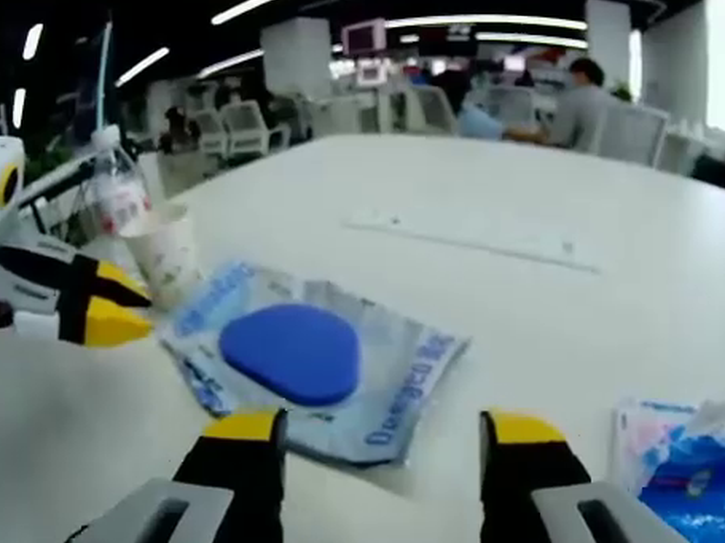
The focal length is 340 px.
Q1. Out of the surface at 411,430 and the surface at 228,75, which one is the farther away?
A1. the surface at 228,75

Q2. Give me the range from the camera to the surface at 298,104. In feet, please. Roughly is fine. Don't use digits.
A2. eleven feet

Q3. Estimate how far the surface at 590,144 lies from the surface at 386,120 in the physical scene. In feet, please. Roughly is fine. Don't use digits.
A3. nine feet

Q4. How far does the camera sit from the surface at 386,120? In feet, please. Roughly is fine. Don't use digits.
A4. twelve feet

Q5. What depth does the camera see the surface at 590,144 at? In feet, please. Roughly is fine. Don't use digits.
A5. four feet

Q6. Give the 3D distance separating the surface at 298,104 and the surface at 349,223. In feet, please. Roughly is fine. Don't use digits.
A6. twelve feet

